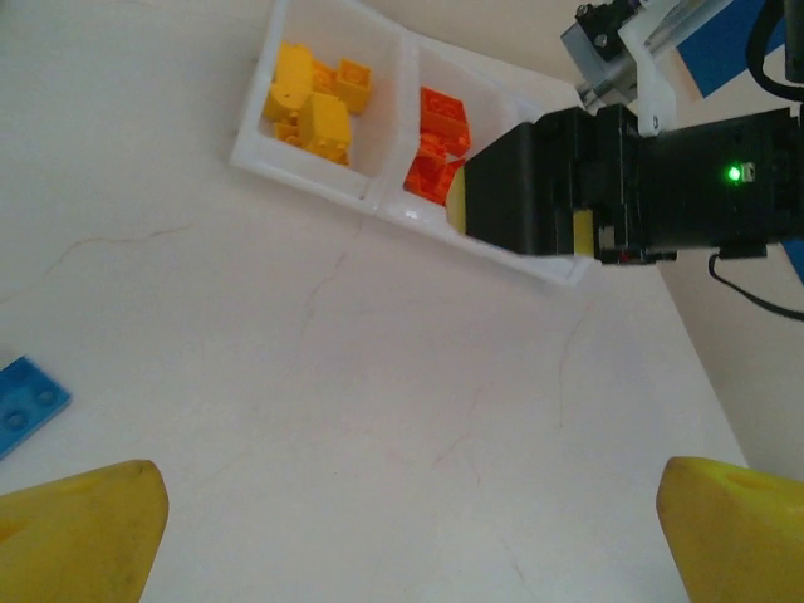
Say how far the tool tip is from the flat blue lego near column 25, row 402. Reply in plain English. -> The flat blue lego near column 25, row 402 lies roughly 245 mm from the fingertips.
To get my fingers lined up with the white tray near column 310, row 176, which way and how far do I move sideways? Reply in plain English. -> Laterally, the white tray near column 310, row 176 lies away from the gripper tips by 75 mm left.
Estimate depth: the white tray near column 310, row 176. Reply in plain English. -> The range from the camera to the white tray near column 310, row 176 is 382 mm.
